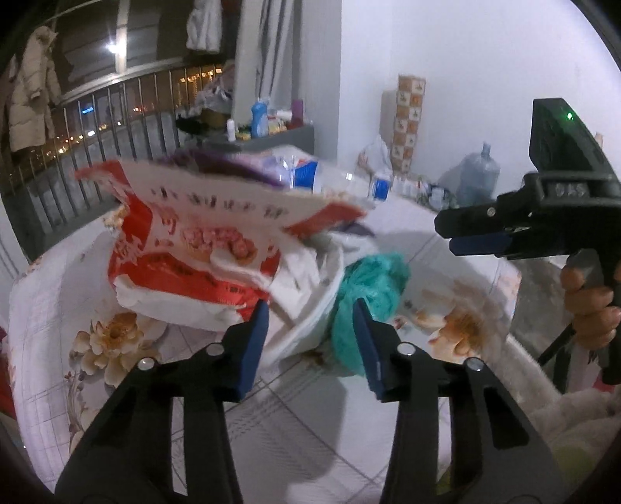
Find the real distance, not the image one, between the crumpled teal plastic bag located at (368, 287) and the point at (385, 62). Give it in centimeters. Approx. 186.2 cm.
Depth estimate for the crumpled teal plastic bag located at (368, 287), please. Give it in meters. Approx. 0.163 m.
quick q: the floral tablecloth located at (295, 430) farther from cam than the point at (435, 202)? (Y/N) N.
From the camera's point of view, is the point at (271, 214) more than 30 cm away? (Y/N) N.
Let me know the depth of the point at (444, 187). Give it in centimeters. Approx. 154.1 cm.
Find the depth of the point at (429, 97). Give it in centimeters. Approx. 127.5 cm.
